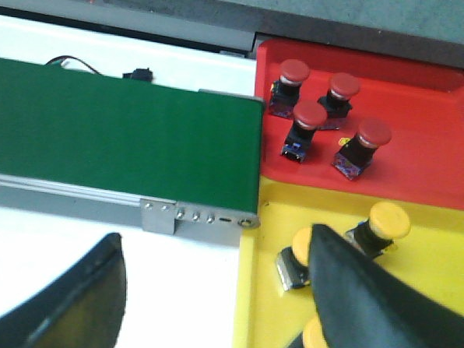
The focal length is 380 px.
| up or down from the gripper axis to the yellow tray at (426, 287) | Down |
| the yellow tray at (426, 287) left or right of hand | Right |
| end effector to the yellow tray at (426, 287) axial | 22.9 cm |
